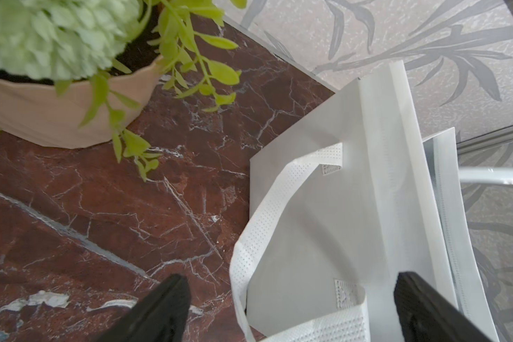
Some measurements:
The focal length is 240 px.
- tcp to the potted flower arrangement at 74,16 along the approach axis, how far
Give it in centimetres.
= 2.8
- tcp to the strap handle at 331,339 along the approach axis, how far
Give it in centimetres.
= 2.3
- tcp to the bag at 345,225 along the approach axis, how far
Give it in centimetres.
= 9.7
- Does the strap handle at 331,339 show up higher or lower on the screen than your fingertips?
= Lower
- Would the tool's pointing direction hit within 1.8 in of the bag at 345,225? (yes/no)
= No
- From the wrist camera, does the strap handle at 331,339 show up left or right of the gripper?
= right
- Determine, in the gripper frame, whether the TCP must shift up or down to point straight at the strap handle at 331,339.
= down
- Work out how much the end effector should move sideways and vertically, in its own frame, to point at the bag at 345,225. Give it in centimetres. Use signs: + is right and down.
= [4.8, 6.1]
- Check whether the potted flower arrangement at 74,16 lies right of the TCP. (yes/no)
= No
